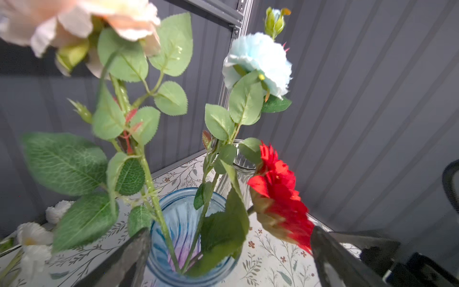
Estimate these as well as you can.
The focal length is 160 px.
Which side of the green leaf seen at (66,162), right or left from the camera's view, is nearer to the fuzzy pale-green flower stem seen at (141,152) for a hand to reach in?

right

Splitting the image with a vertical line between the fuzzy pale-green flower stem seen at (141,152) and the green leaf seen at (66,162), is the green leaf seen at (66,162) in the right or left part?

left

